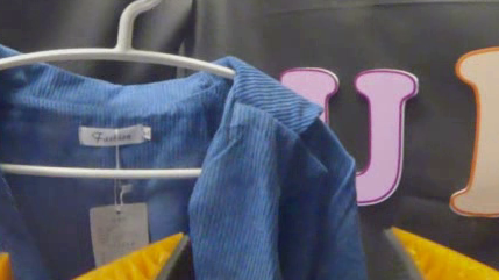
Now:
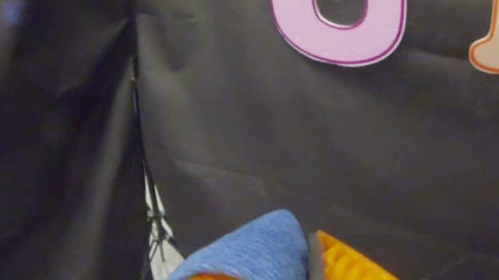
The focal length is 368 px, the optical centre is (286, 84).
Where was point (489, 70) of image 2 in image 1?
[466, 213]
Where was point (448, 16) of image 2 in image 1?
[436, 169]
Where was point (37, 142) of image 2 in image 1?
hidden
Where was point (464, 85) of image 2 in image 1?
[447, 221]
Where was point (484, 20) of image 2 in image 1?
[465, 174]
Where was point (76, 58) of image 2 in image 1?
hidden
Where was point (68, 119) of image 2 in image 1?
hidden
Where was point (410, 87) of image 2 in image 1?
[403, 222]
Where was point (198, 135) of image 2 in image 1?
hidden
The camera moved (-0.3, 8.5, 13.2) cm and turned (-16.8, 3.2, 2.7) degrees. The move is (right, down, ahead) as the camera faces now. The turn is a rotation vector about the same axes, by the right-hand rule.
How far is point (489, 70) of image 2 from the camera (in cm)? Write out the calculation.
Same point in image 1: (466, 213)
Lens distortion: too large to triangulate
Depth by eye ≈ 44.5 cm
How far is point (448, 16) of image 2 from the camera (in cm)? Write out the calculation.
Same point in image 1: (436, 169)
Lens distortion: too large to triangulate
Depth by eye ≈ 46.5 cm
